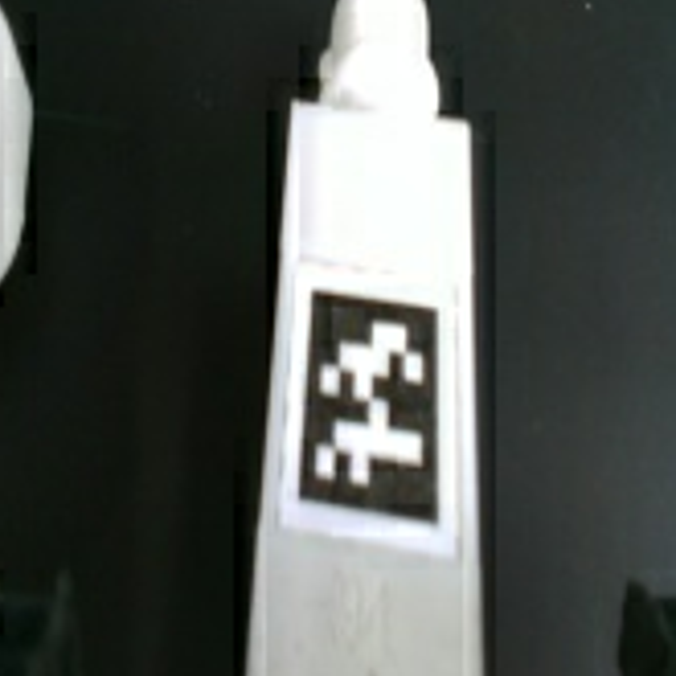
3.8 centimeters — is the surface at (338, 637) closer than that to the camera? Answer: No
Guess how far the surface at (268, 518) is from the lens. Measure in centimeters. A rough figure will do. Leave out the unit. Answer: 9
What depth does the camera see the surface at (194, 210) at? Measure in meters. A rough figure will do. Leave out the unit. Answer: 0.14
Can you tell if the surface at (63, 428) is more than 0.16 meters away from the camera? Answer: No
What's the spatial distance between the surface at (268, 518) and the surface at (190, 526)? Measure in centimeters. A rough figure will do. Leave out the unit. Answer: 4
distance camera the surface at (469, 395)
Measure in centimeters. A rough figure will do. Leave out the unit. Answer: 10
